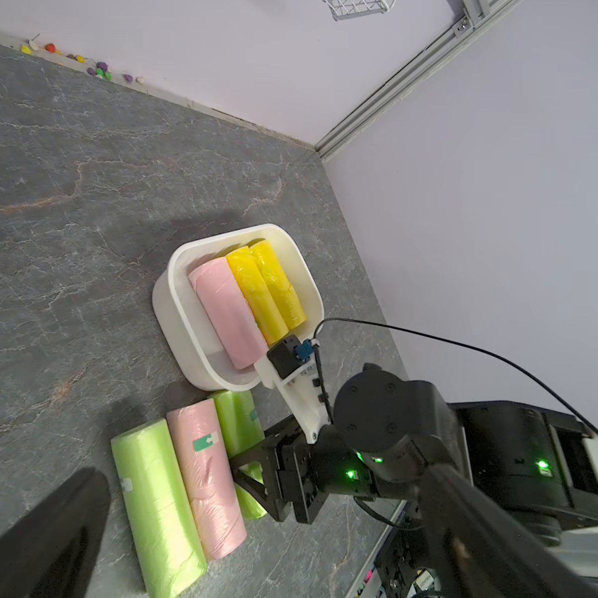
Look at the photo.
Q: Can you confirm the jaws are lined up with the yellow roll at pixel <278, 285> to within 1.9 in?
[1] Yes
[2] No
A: 2
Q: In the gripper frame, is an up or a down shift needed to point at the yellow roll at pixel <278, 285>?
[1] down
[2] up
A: 1
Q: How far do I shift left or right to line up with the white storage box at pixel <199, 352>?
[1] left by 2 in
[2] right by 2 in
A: 1
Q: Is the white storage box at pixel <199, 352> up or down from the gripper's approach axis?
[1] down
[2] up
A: 1
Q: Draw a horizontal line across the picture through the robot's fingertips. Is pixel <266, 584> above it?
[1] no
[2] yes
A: 1
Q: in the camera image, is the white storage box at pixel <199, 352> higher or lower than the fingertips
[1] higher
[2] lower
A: 1
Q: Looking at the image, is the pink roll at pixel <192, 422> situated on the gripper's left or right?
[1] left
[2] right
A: 1
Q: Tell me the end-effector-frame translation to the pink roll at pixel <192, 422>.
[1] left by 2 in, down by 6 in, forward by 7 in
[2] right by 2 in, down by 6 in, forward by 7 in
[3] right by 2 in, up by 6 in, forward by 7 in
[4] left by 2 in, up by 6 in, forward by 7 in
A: 1
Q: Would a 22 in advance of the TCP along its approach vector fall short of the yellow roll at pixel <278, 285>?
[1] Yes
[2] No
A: 2
